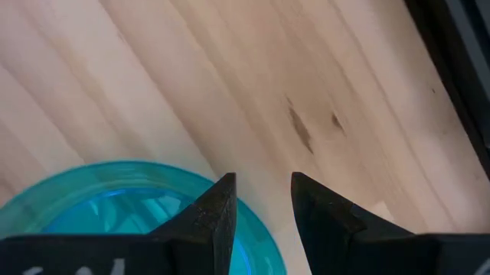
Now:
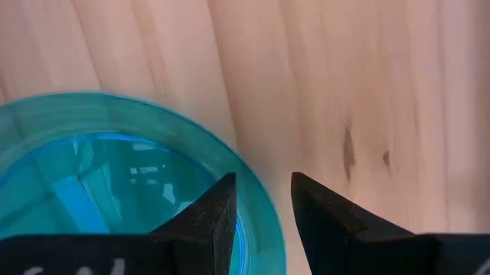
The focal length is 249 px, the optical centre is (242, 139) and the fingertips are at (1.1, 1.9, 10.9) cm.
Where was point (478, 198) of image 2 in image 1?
[431, 118]
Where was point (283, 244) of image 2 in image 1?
[269, 232]
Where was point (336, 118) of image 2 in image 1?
[277, 103]
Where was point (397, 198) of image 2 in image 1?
[361, 155]
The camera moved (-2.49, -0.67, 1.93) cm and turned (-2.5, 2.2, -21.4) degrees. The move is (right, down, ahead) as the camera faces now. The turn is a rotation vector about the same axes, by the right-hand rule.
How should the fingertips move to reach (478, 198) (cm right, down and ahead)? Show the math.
Match in image 1: (431, 118)
Lens distortion: small
Corrected for the turn = (431, 118) rotated by (2.5, -2.2, 21.4) degrees = (413, 175)
Shift in x = 413 - 478 = -65 px
Pixels from centre = 413 - 242 = 171 px
Depth = (focal length * move right - pixels from centre * move ahead) / shift = (249 * (-2.49) - 171 * 1.93) / (-65) = (-620.01 - 330.03) / (-65) = -950.04 / (-65) = 14.6 cm
Right of the camera = (x - centre x) * depth / focal length = (478 - 242) * 14.6 / 249 = 13.8 cm
Down from the camera = (y - centre y) * depth / focal length = (198 - 139) * 14.6 / 249 = 3.5 cm
Offset = (right, down, depth) - fingertips = (13.8, 3.5, 14.6) - (1.1, 1.9, 10.9) = (12.7, 1.6, 3.7) cm
Between the fingers? no
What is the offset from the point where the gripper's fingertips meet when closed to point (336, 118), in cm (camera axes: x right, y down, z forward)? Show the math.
Match in image 1: (277, 103)
Lens distortion: small
Corrected for the turn = (277, 103) rotated by (2.5, -2.2, 21.4) degrees = (280, 106)
Shift in x = 280 - 336 = -56 px
Pixels from centre = 280 - 242 = 38 px
Depth = (focal length * move right - pixels from centre * move ahead) / shift = (249 * (-2.49) - 38 * 1.93) / (-56) = (-620.01 - 73.34) / (-56) = -693.35 / (-56) = 12.4 cm
Right of the camera = (x - centre x) * depth / focal length = (336 - 242) * 12.4 / 249 = 4.7 cm
Down from the camera = (y - centre y) * depth / focal length = (118 - 139) * 12.4 / 249 = -1.0 cm
Offset = (right, down, depth) - fingertips = (4.7, -1.0, 12.4) - (1.1, 1.9, 10.9) = (3.6, -2.9, 1.5) cm
Between the fingers? no
